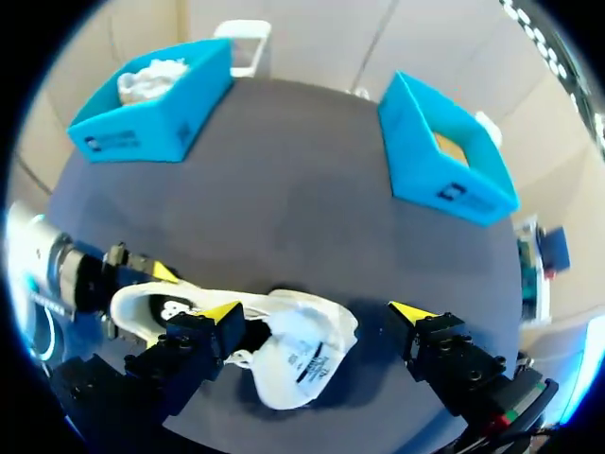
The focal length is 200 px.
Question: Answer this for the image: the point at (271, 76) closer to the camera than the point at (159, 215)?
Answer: nope

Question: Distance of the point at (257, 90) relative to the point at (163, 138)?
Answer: roughly 28.1 cm

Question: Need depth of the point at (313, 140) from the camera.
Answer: roughly 36.6 cm

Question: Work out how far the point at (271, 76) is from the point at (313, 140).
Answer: roughly 140.4 cm

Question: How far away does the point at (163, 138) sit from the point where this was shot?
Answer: roughly 22.7 cm

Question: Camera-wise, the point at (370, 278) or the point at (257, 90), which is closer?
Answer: the point at (370, 278)

